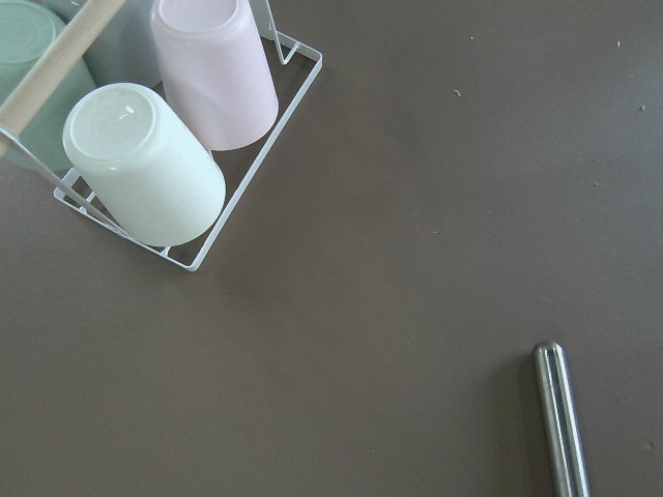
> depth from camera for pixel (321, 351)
386 mm
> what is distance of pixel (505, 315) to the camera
400 mm
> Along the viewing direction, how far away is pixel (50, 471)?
356 mm
